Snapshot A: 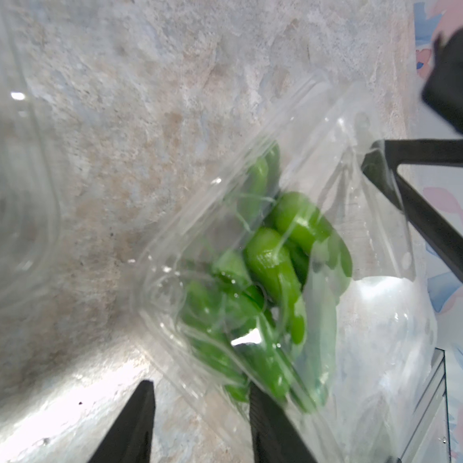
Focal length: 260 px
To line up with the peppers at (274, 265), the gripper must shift right.
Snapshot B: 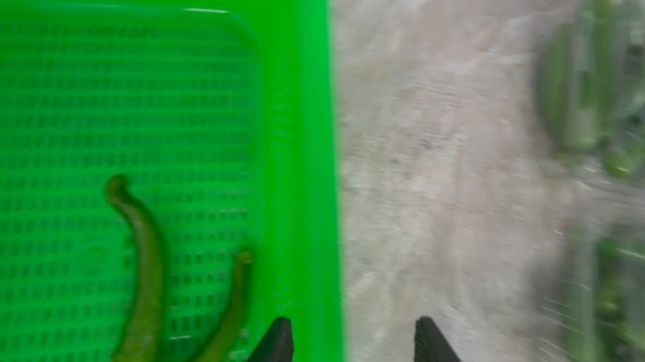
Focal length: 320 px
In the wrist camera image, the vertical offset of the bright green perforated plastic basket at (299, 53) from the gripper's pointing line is 5.9 cm up.
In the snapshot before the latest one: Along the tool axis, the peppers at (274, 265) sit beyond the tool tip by 5.0 cm.
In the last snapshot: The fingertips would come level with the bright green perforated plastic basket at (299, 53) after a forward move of 8.0 cm.
